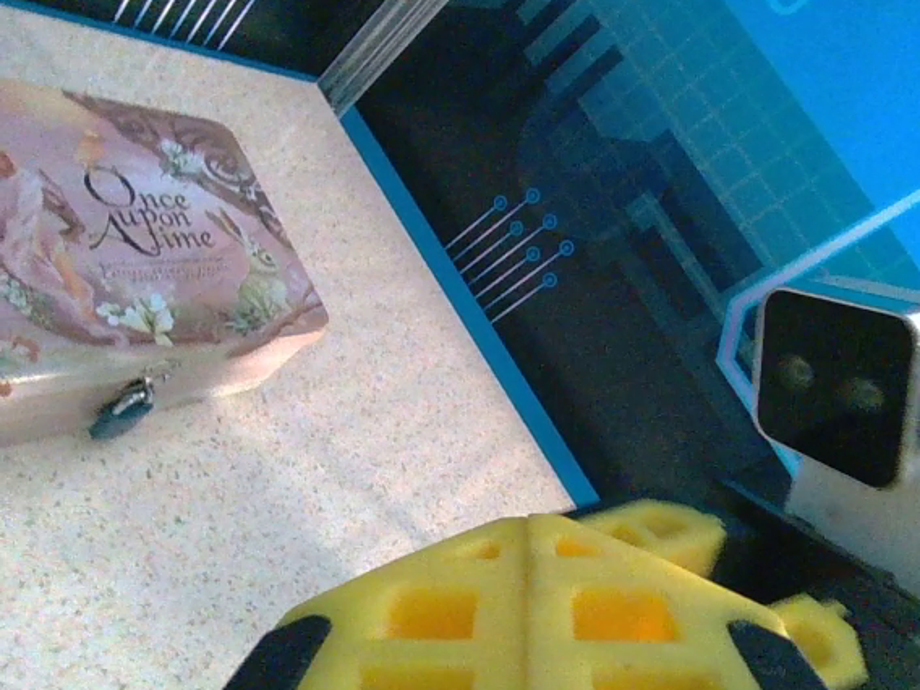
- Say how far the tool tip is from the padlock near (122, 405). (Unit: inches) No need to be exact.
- 12 inches
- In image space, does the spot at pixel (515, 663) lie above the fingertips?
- no
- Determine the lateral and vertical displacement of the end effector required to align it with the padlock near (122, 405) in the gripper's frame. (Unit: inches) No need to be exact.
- 8 inches to the left / 5 inches down
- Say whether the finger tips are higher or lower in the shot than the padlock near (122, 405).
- lower
